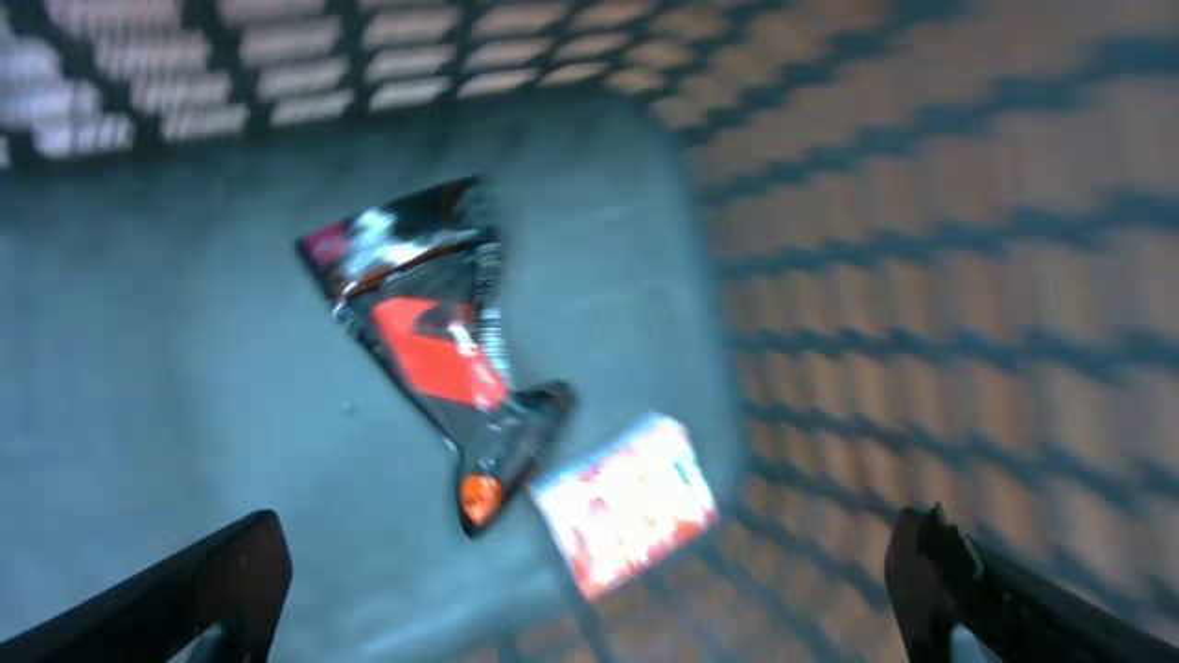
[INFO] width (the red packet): 2.9 in
